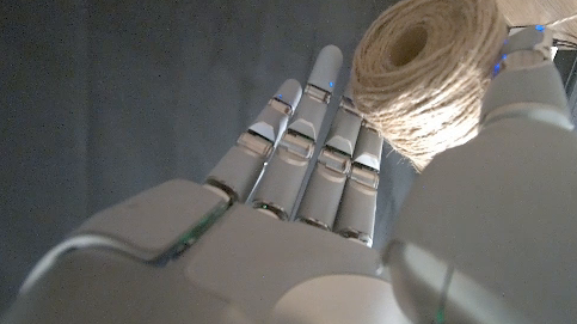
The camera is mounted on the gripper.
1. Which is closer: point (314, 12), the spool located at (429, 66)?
spool located at (429, 66)
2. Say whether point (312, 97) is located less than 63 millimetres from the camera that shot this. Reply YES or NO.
NO
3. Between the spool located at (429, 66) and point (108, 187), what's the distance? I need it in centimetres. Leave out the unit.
45.5
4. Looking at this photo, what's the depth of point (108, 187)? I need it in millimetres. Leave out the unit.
424
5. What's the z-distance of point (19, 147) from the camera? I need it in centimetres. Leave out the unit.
38.3
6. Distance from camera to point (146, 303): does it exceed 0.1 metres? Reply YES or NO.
NO
